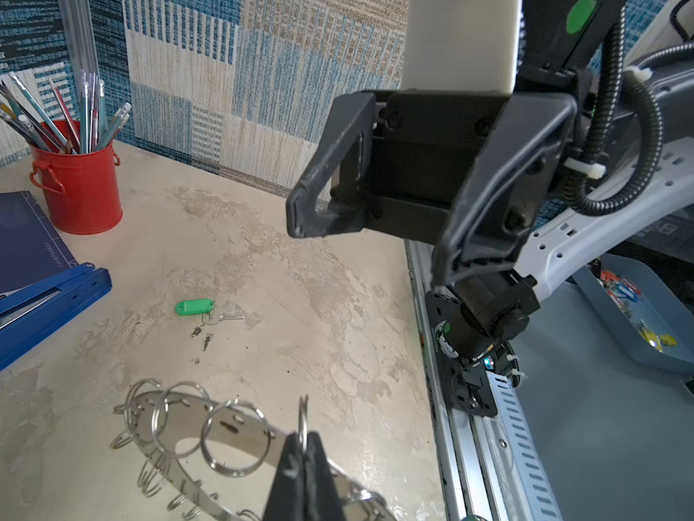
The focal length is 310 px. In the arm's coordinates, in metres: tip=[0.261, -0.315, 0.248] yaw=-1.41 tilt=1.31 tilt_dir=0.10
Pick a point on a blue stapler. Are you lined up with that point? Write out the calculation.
Blue stapler: pixel (18, 322)
Spot straight below the gripper: below the image
Error right in the image ≈ -0.240 m
Error up in the image ≈ 0.165 m
Image right, in the arm's axes = (cos(yaw), sin(yaw)) = (cos(-1.41), sin(-1.41)) = (0.160, -0.987)
Image up, in the arm's axes = (-sin(yaw), cos(yaw)) = (0.987, 0.160)
Move = error right × image right + error up × image up = -0.240 × (0.160, -0.987) + 0.165 × (0.987, 0.160) = (0.124, 0.263) m
Target = tip + move = (0.261, -0.315) + (0.124, 0.263) = (0.385, -0.052) m
Length of the move = √(0.124² + 0.263²) = 0.291 m
Lined up (within 0.02 m)? 0.291 ≥ 0.02, so no
